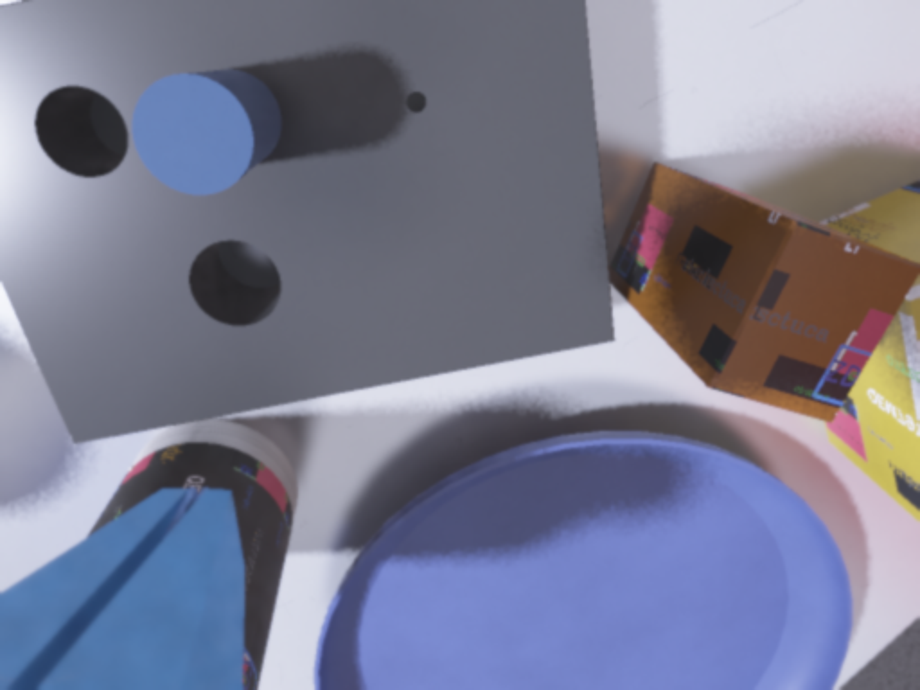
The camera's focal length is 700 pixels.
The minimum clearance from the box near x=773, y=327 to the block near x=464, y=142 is 0.7 cm.
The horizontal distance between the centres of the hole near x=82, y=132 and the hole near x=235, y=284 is 5.0 cm.
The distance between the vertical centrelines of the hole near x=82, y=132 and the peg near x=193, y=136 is 3.6 cm.
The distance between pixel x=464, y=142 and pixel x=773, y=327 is 8.6 cm.
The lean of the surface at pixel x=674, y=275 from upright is 0 degrees.
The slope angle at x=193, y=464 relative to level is 90 degrees.
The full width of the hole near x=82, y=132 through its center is 2.1 cm.
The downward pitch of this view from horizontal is 67 degrees.
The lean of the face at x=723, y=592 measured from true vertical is 90 degrees.
